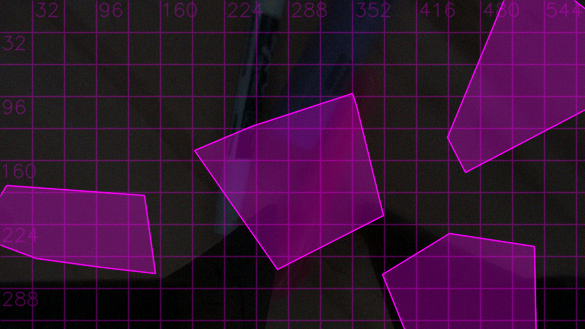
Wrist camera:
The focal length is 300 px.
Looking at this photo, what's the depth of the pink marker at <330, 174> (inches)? 3.2
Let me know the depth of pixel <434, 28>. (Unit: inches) 2.9
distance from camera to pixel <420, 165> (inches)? 3.2
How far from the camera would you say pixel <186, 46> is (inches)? 3.1
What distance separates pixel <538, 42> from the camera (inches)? 2.9
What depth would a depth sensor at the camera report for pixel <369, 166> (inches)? 3.2
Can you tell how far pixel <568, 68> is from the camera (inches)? 2.9
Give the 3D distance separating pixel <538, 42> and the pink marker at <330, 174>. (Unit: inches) 2.4
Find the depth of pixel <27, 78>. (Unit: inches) 3.2
